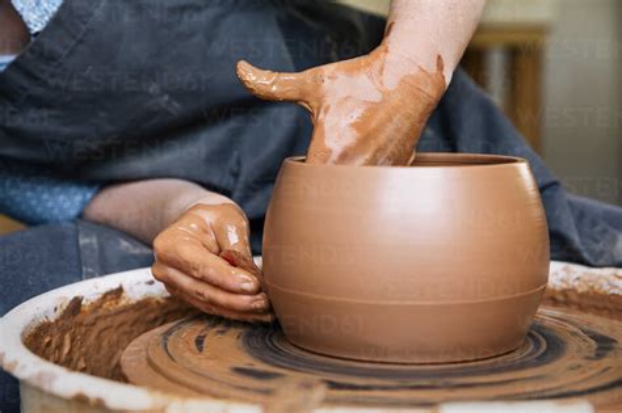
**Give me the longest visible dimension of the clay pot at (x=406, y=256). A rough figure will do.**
22 centimeters

